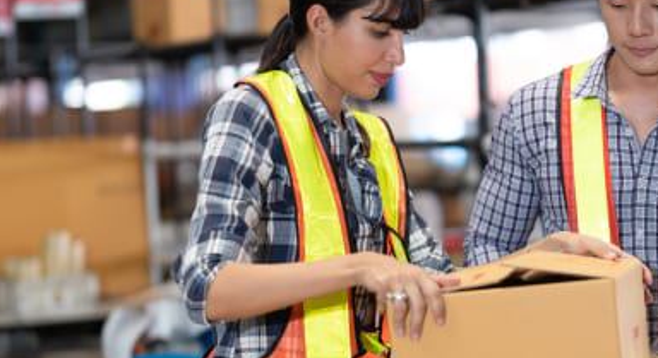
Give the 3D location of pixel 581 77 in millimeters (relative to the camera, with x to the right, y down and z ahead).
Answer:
(424, -170, 2300)

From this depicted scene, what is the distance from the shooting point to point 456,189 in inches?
524

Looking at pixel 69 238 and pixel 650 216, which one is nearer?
pixel 650 216

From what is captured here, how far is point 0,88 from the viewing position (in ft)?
78.3

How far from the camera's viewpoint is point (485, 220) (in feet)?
7.65

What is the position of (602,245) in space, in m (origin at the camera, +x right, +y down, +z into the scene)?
(0.39, 0.10, 1.96)

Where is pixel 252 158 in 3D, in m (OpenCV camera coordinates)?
(-0.11, -0.03, 2.02)

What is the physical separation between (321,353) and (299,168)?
279mm

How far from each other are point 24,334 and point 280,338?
6.33 m

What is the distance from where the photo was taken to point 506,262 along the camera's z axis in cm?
183

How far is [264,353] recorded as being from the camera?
2.04 m

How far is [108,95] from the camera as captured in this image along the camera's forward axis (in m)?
24.2

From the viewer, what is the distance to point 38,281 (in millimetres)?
6709

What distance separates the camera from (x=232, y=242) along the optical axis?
6.42 ft

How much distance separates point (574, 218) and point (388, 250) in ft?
1.01

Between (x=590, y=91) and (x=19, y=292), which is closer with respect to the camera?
(x=590, y=91)

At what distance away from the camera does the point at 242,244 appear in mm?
1977

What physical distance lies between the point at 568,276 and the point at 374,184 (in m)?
0.49

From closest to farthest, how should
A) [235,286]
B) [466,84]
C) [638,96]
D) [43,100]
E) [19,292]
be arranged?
[235,286] → [638,96] → [19,292] → [466,84] → [43,100]

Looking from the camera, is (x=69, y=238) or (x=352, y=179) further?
(x=69, y=238)

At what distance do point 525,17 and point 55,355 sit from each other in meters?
11.9

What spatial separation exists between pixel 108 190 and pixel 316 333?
5.07m

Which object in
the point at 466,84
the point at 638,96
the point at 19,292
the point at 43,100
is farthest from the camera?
the point at 43,100
